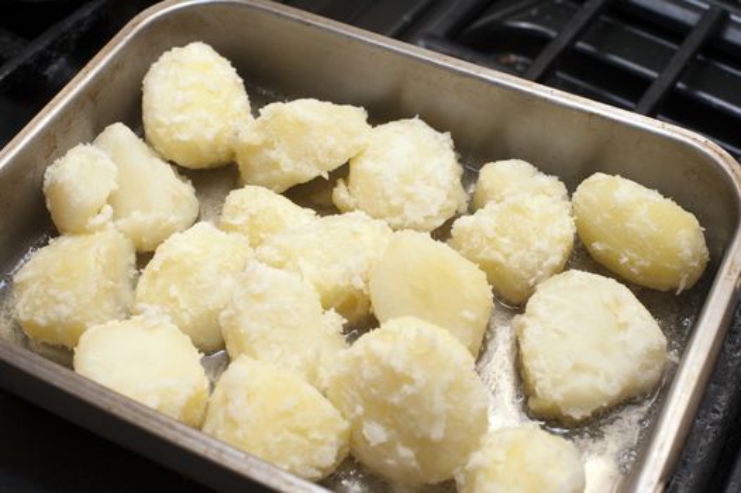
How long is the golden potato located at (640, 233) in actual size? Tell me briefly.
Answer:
About 6.4 centimeters.
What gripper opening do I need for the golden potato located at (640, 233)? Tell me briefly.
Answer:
Something like 3.8 centimeters.
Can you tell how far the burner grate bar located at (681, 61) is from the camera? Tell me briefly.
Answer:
Roughly 67.0 centimeters from the viewpoint.
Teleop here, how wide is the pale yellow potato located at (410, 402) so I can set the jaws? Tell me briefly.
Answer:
It's about 5.0 centimeters across.
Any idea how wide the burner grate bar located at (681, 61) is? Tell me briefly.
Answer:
It's about 0.8 centimeters across.
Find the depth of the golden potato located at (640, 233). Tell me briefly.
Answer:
The depth is 58.9 centimeters.
